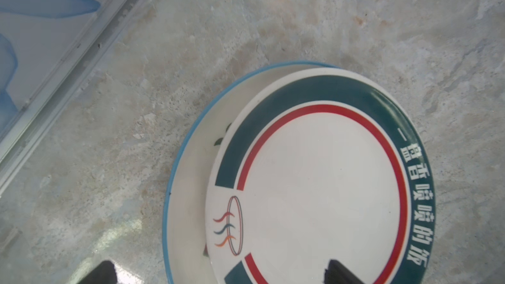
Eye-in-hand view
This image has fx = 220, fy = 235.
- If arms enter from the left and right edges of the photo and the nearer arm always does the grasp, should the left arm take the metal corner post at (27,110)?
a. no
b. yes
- b
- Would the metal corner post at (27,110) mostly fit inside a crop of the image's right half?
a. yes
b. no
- b
